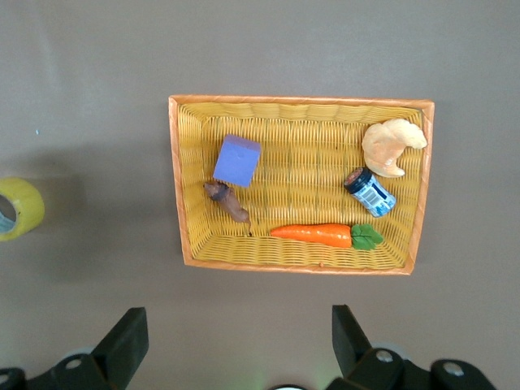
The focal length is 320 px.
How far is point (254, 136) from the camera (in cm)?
53.3
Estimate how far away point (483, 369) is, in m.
0.638
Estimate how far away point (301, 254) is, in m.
0.553
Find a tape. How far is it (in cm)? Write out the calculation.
Pixel: (19, 210)
Endpoints: (22, 179), (22, 235)
Size in pixels = 235 − 179 = 56 px
Actual size ≈ 10.4 cm
Depth = focal length × actual size ÷ size in pixels = 320 × 10.4 ÷ 56 = 59.4 cm
